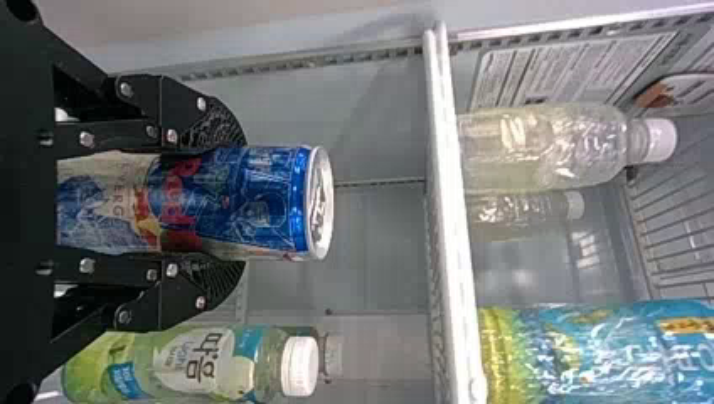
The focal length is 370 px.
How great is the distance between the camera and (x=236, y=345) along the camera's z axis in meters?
0.253

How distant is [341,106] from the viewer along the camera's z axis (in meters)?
0.360

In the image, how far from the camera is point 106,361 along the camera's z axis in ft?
0.841

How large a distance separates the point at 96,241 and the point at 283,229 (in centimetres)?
8.3

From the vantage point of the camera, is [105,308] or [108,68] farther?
[108,68]

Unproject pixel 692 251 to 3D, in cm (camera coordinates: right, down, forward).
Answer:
(37.3, 5.8, 41.0)

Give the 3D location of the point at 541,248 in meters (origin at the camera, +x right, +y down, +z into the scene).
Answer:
(0.260, 0.070, 0.530)

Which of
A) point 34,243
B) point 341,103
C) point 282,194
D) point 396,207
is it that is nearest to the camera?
point 34,243

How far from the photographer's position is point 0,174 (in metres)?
0.079

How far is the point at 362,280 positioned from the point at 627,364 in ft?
1.234

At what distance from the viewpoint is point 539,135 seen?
236mm

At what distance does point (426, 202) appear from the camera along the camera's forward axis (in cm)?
52.7

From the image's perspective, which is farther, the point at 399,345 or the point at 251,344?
the point at 399,345

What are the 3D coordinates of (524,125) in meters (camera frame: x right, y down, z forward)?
(0.106, -0.049, 0.239)

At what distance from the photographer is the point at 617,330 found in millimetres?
213

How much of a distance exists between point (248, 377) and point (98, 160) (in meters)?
0.165

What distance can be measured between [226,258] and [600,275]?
532 millimetres

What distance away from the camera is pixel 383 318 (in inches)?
20.12

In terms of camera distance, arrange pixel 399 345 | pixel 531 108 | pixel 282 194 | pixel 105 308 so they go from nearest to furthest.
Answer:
pixel 105 308 < pixel 282 194 < pixel 531 108 < pixel 399 345

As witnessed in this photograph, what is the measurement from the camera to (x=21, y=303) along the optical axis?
0.080m

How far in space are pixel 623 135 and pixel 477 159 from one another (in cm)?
9.3

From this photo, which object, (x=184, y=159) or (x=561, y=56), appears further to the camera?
(x=561, y=56)

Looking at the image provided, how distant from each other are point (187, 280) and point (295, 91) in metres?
0.239
